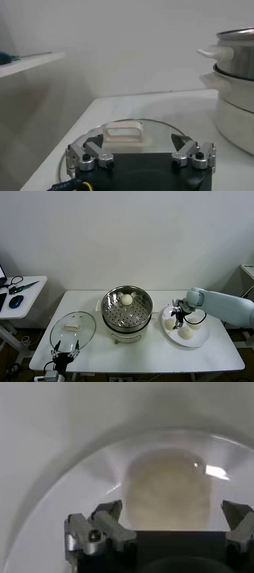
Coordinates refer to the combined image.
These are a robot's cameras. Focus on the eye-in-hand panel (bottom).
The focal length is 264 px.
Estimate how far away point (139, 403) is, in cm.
26.8
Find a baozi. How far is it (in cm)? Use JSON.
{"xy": [165, 490], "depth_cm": 25.4}
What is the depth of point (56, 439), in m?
0.256
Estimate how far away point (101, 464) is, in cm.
23.3
